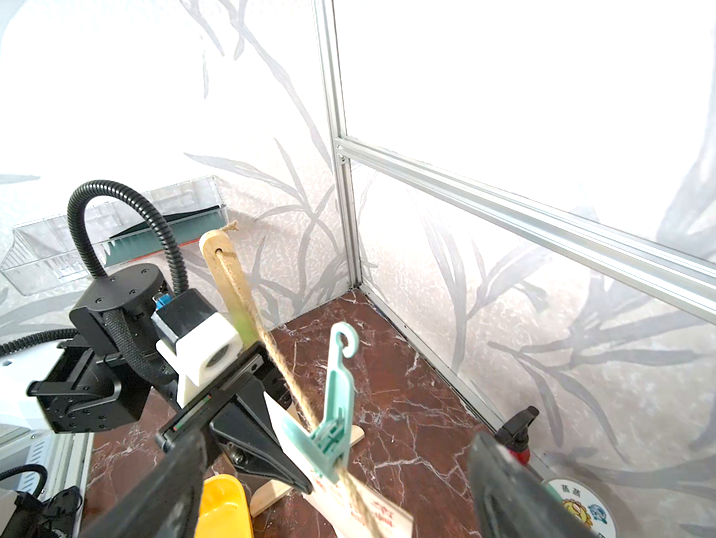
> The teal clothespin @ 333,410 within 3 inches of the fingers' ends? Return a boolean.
True
